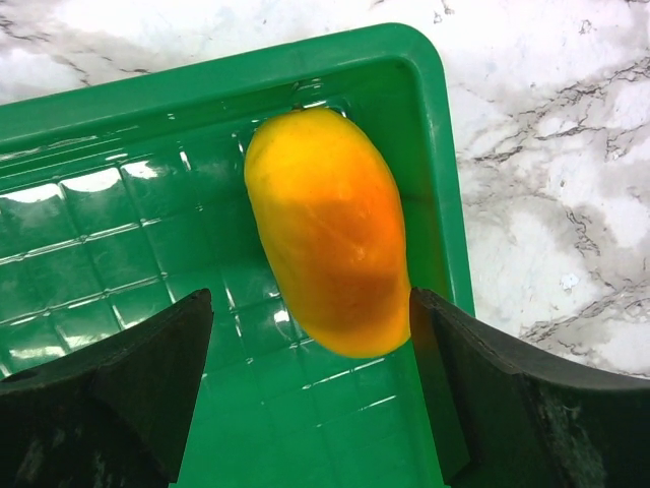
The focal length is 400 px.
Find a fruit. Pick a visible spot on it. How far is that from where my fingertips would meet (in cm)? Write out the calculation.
Where the fingertips would meet: pixel (312, 299), depth ≈ 14.9 cm
Fruit: pixel (325, 224), depth ≈ 14.4 cm
Ahead = object depth − fingertip depth = 14.4 − 14.9 = -0.5 cm
Right of the fingertips ≈ 0.5 cm
Down from the fingertips ≈ -2.8 cm
Total distance = √(ahead² + right² + down²) = √((-0.5)² + 0.5² + (-2.8)²) = 2.9 cm
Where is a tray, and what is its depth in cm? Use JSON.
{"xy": [101, 92], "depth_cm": 11.3}
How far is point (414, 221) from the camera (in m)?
0.166
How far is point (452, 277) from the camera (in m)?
0.157
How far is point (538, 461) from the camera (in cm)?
6.3
